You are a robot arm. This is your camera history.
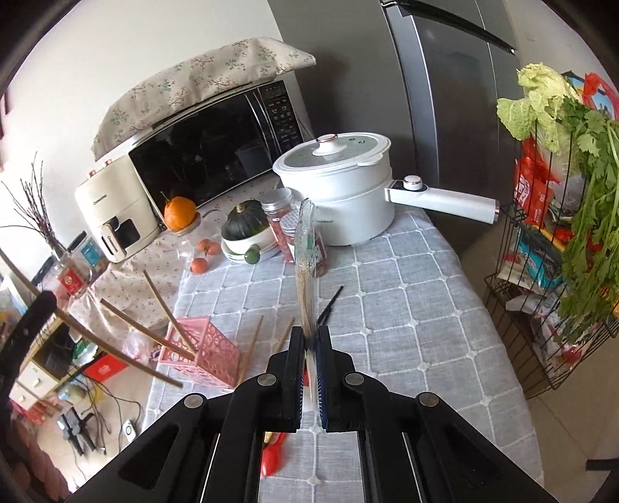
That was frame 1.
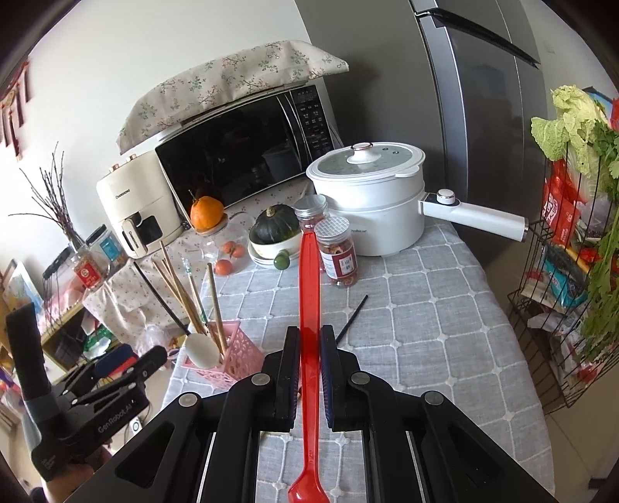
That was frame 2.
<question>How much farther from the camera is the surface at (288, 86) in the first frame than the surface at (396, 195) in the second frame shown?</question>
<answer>0.36 meters.</answer>
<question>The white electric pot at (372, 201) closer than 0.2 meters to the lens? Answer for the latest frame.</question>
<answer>No.</answer>
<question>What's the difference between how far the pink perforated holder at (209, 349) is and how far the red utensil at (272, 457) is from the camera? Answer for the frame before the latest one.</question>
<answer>0.06 meters.</answer>
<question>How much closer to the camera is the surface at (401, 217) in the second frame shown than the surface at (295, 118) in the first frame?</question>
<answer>0.16 meters.</answer>
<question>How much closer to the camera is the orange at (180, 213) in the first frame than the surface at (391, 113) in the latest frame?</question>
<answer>0.08 meters.</answer>
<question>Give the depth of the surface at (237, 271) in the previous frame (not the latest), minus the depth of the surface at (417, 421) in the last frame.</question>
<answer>0.46 meters.</answer>
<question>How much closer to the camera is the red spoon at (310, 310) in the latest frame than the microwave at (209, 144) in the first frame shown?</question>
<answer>0.38 meters.</answer>
